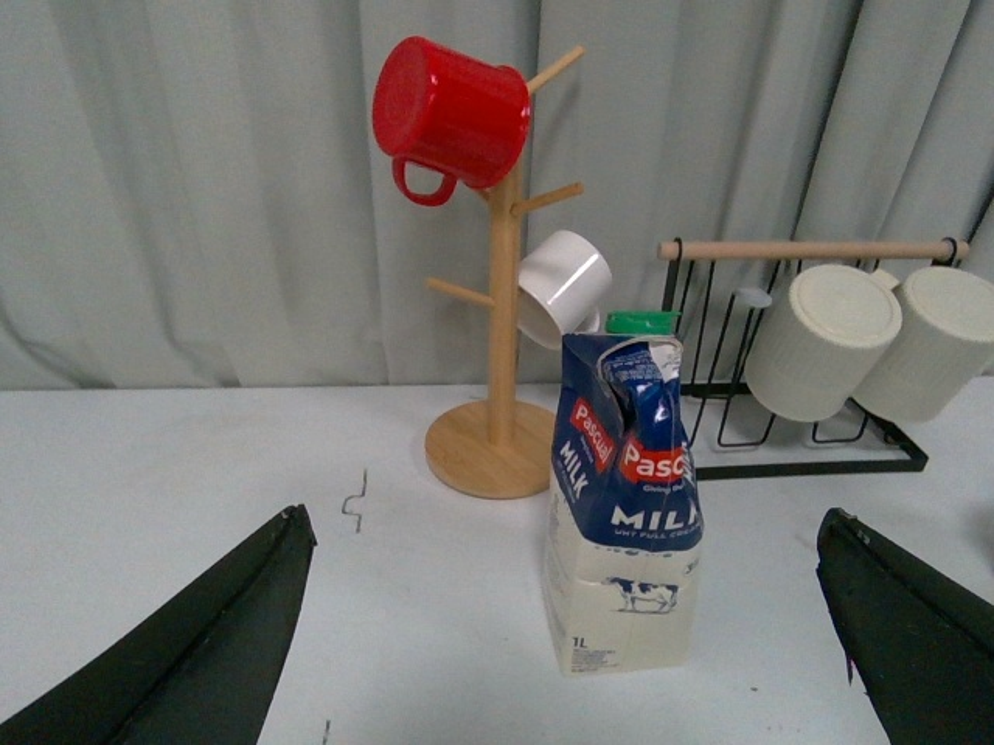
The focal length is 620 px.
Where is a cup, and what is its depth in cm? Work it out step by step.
Location: (451, 112)
Edge pixels: (372, 104), (520, 154)
Size in pixels = √((520 - 372)² + (154 - 104)²) = 156 px
Real size ≈ 9.1 cm
Distance from the camera = focal length × real size / size in pixels = 620 × 9.1 / 156 = 36.2 cm
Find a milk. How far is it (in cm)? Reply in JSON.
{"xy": [626, 526], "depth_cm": 28.5}
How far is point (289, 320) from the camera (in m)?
0.560
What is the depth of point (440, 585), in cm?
40.7
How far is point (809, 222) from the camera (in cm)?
53.3
